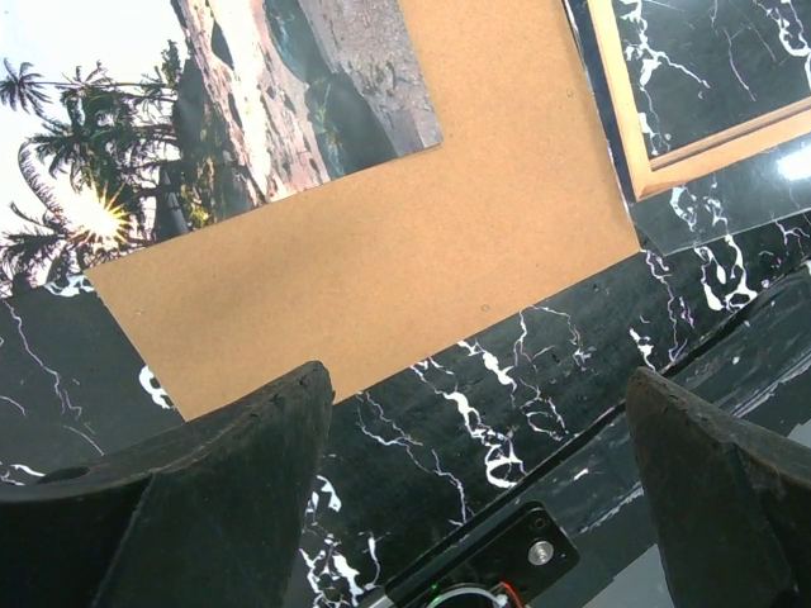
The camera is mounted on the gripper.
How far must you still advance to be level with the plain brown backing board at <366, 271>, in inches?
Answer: 5.6 inches
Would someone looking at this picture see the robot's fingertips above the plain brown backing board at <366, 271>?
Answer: no
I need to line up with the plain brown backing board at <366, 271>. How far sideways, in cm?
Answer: left 6.8 centimetres
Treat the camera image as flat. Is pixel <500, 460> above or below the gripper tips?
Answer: below
